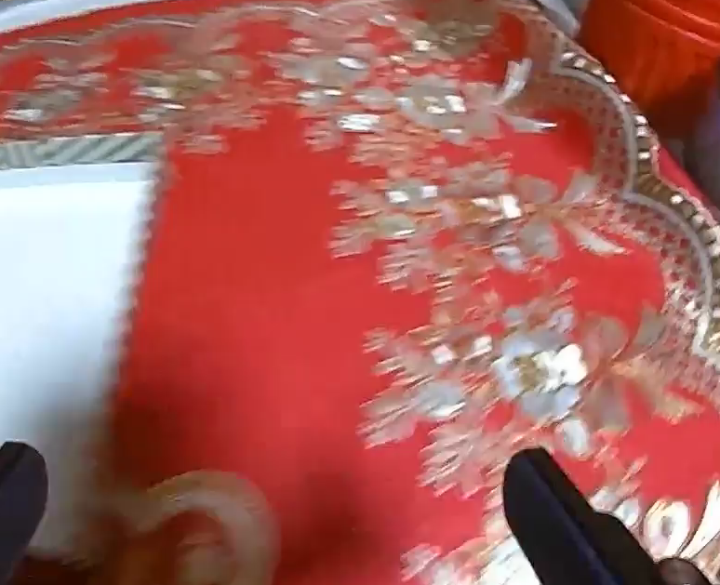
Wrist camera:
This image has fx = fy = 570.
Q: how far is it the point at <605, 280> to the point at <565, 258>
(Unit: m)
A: Around 0.024 m
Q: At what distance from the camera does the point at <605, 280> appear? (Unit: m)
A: Around 0.274 m
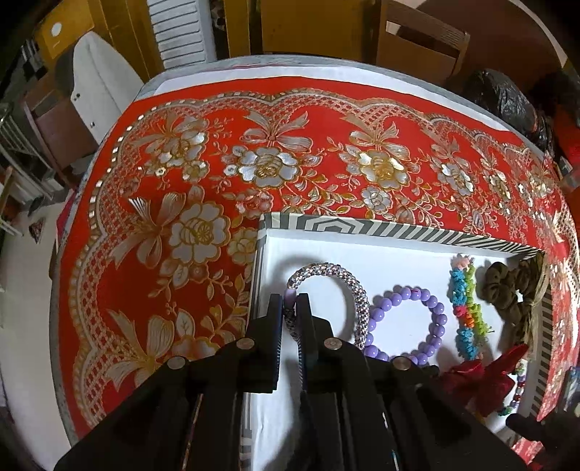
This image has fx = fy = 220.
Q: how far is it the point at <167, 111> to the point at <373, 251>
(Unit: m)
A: Around 0.282 m
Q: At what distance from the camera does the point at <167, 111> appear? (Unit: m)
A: Around 0.213 m
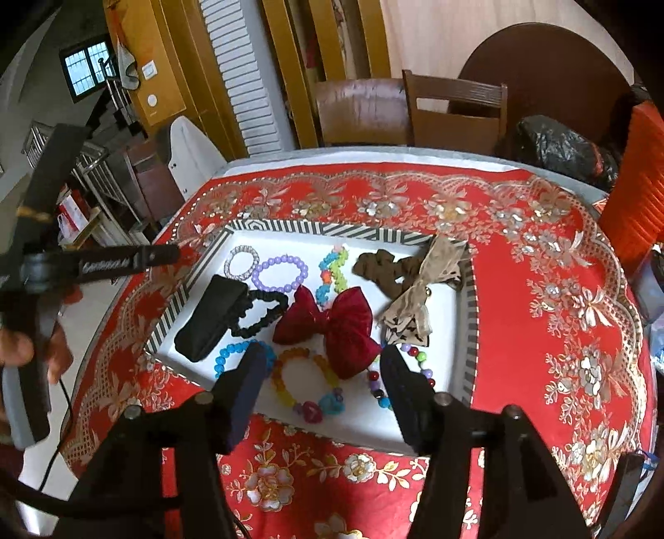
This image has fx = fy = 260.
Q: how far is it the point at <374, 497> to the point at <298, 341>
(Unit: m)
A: Around 0.169 m
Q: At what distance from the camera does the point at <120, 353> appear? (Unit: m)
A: Around 0.283 m
